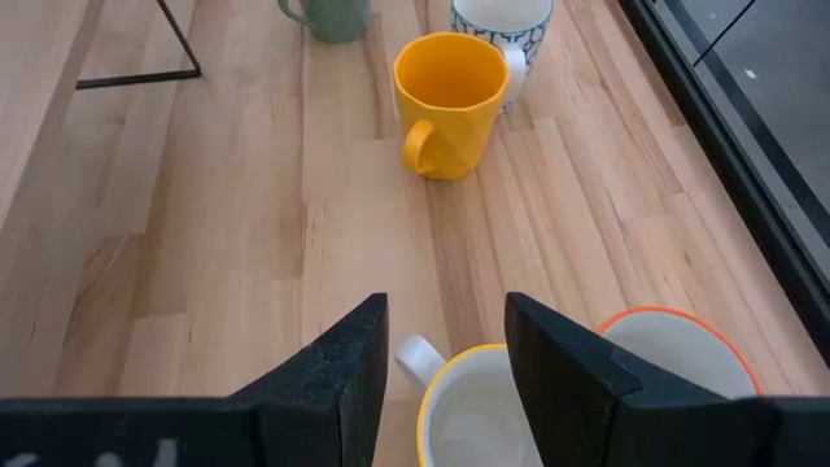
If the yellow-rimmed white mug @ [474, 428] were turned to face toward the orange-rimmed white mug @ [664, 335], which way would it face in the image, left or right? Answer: right
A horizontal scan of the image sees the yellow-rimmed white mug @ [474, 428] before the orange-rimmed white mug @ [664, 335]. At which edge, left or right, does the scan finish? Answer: right
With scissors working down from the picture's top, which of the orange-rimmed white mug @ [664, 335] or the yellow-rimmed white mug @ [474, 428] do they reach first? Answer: the orange-rimmed white mug
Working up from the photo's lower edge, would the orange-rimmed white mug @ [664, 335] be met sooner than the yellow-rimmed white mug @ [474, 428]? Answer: no
